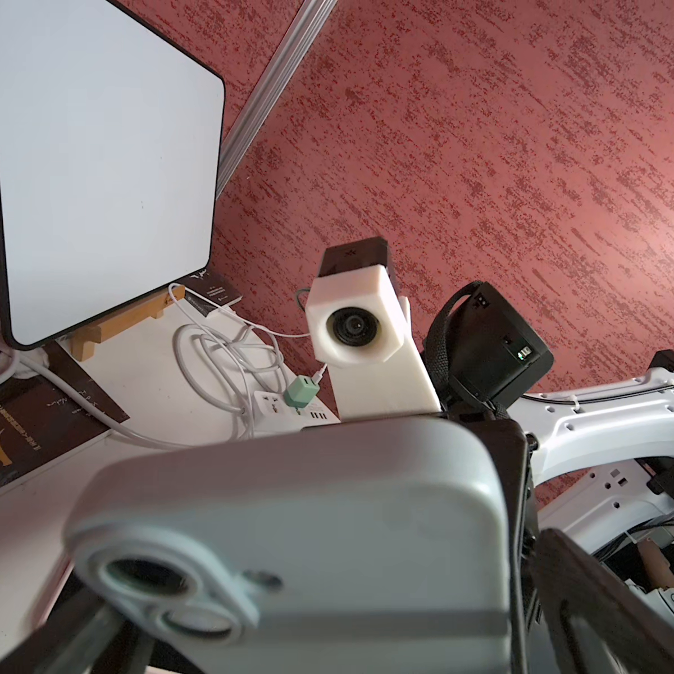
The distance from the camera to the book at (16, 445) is thirteen inches.
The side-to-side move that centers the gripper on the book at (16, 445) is eleven inches to the left.
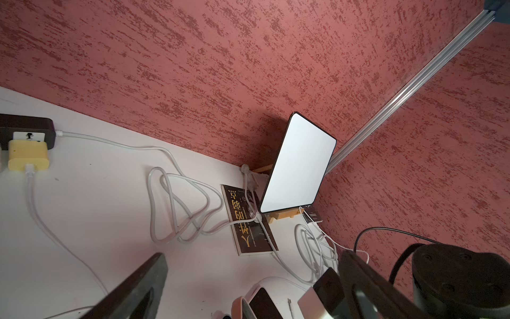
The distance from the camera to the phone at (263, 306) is fifteen inches.
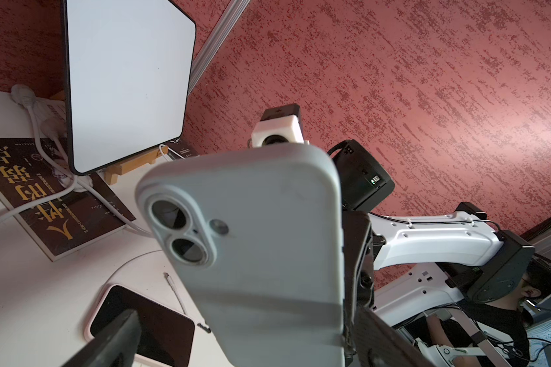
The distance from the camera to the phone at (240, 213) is three inches.
